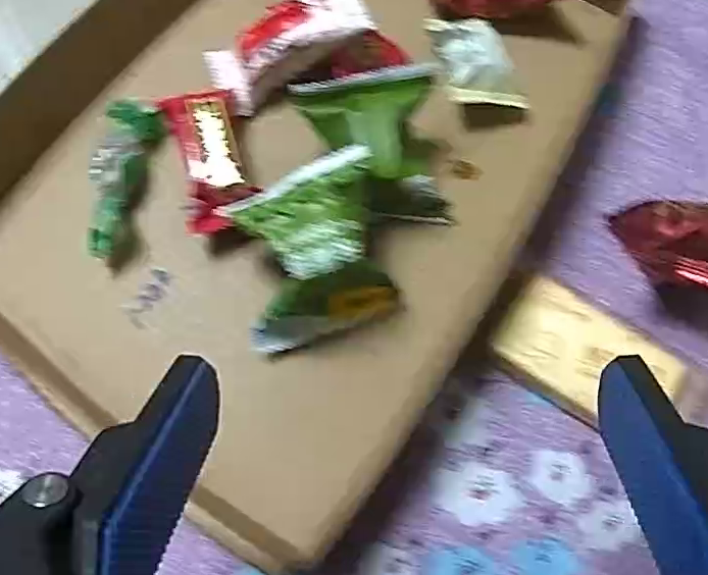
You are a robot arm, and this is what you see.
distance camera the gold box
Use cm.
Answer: 19.9 centimeters
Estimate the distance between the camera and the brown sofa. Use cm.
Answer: No brown sofa visible
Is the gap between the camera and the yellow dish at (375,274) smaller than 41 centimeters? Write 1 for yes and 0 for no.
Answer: Yellow dish not found
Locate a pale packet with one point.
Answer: (478,63)
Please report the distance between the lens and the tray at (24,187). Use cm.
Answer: 24.7 centimeters
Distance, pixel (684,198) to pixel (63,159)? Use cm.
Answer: 26.6 centimeters
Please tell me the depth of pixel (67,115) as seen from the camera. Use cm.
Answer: 25.7 centimeters
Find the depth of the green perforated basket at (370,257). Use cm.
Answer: No green perforated basket in this image
